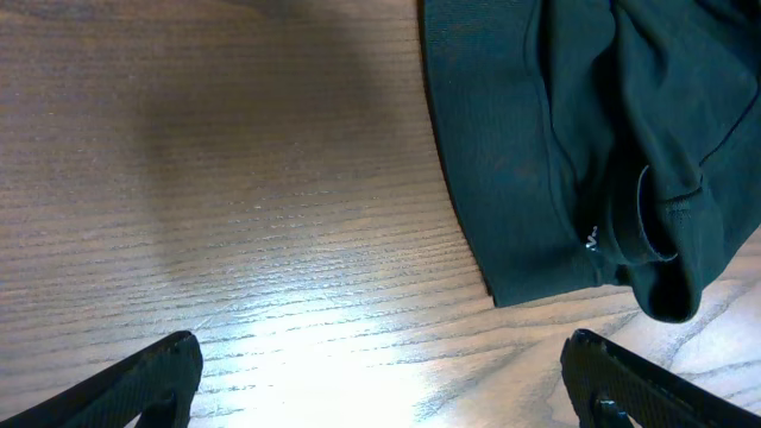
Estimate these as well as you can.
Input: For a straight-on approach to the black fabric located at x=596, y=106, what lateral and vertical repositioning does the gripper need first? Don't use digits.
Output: five inches to the right and one inch up
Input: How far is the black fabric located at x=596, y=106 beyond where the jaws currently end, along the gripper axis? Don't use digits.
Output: six inches
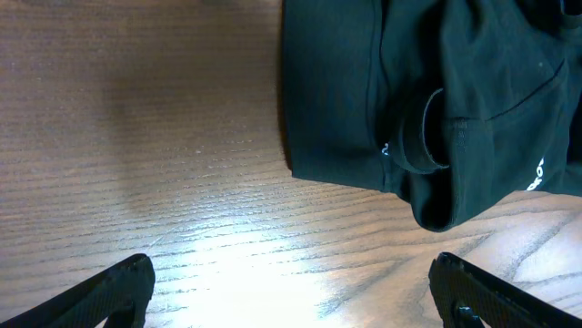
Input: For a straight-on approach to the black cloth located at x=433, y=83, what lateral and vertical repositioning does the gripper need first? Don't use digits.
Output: four inches to the right and one inch up
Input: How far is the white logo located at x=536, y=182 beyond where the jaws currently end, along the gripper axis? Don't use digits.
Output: five inches
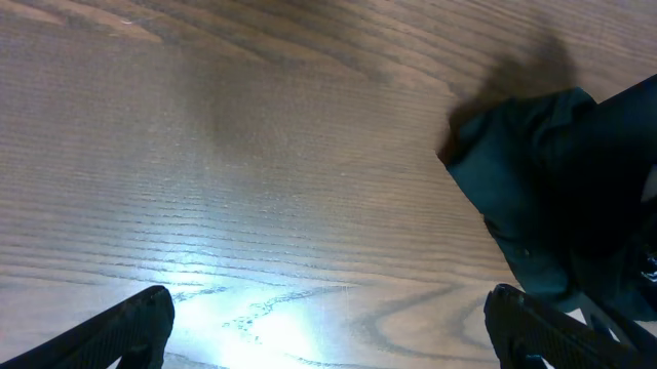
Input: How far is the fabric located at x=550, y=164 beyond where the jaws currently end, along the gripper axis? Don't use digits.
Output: eight inches
